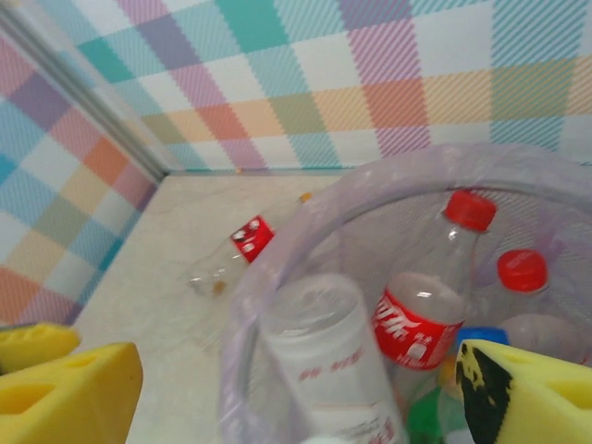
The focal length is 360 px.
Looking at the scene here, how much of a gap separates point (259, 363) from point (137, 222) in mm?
729

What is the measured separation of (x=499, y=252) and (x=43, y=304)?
0.84m

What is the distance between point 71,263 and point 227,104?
0.49 m

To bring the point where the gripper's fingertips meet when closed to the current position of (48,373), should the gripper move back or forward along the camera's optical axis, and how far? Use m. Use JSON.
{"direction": "back", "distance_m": 0.019}

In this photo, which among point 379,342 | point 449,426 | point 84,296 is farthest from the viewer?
point 84,296

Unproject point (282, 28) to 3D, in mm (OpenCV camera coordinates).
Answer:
(-13, -279, 516)

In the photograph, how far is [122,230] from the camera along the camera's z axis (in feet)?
2.96

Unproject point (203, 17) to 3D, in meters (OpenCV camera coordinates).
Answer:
(-0.132, -0.310, 0.542)

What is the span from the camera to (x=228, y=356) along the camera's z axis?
0.735ft

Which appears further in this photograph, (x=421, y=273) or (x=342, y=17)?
(x=342, y=17)

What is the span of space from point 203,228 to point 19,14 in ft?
1.68

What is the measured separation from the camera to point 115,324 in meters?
0.70

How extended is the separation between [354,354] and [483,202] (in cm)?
12.9

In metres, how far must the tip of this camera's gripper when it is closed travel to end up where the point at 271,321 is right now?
0.14

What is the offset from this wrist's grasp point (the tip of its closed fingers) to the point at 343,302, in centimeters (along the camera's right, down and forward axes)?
(3.0, 1.2, 12.6)

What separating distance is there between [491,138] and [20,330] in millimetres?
628

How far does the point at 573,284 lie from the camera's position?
234 millimetres

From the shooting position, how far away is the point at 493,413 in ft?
0.25

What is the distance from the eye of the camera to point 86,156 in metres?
0.81

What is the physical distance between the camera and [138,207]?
0.94 meters

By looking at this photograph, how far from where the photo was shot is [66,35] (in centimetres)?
67.0

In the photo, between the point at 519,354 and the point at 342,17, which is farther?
the point at 342,17

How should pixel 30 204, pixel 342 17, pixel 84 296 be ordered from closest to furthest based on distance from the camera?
pixel 342 17 → pixel 30 204 → pixel 84 296

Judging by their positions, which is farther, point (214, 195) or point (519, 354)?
point (214, 195)

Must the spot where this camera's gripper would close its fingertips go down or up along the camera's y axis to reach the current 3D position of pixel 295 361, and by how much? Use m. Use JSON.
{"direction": "down", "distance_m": 0.046}

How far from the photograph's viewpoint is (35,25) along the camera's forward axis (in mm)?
674

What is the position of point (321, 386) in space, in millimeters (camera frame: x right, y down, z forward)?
(18, 96, 214)
